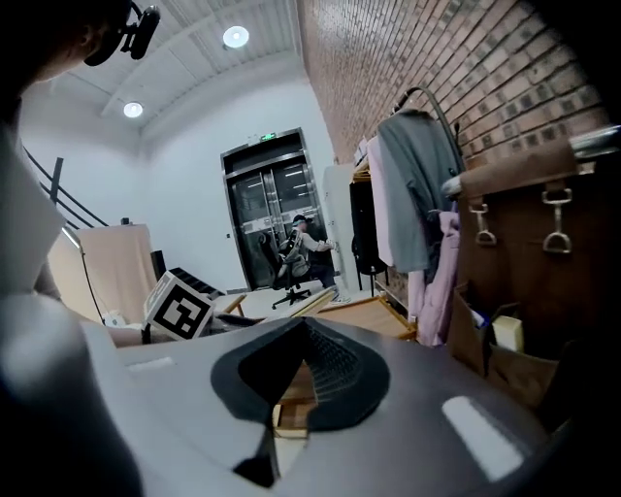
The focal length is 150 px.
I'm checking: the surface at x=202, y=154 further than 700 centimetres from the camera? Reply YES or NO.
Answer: NO
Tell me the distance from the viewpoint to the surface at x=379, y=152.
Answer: 17.7 inches
